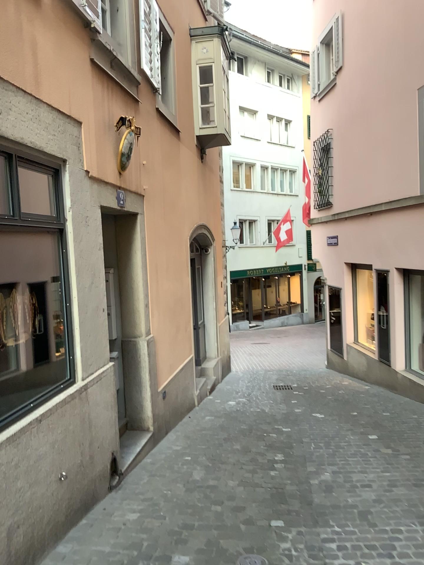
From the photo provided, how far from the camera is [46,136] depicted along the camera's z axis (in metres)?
3.19

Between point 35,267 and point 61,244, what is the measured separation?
297 millimetres

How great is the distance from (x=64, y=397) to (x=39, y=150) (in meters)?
1.65

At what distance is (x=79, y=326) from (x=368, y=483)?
277cm

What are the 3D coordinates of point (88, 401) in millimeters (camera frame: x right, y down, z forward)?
(-958, 930, 3641)

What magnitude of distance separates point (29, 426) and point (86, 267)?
139 cm

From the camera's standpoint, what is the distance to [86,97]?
381cm

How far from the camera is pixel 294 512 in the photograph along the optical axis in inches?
140

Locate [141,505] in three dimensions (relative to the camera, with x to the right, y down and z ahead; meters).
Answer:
(-0.56, 1.77, 3.73)

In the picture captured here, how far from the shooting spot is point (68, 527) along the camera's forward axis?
330cm

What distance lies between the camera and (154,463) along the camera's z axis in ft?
15.3

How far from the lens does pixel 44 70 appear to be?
10.4ft

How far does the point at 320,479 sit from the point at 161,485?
4.59 feet

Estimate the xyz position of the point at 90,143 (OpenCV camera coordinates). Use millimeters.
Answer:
(-1003, -1127, 3879)

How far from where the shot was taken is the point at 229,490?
3.99m

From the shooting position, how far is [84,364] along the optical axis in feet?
12.1

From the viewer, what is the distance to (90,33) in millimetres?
3895
